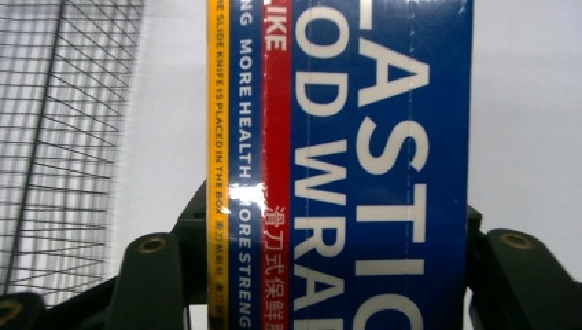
the point at 21,76-the point at 568,178 closer to camera	the point at 568,178
distance from camera to the point at 87,205	244mm
the point at 84,160 depth from viewpoint	250mm
